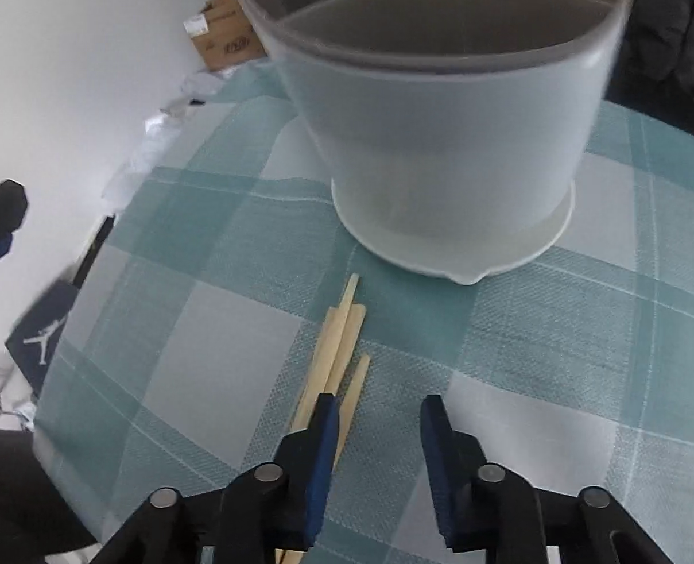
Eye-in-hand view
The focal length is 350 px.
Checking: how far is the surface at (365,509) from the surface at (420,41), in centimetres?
~15.3 cm
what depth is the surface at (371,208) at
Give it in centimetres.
~12.6 cm
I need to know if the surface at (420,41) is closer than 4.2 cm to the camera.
No
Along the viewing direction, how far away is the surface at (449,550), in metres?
~0.098 m
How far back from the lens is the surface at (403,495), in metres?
~0.112 m
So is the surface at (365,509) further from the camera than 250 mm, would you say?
No
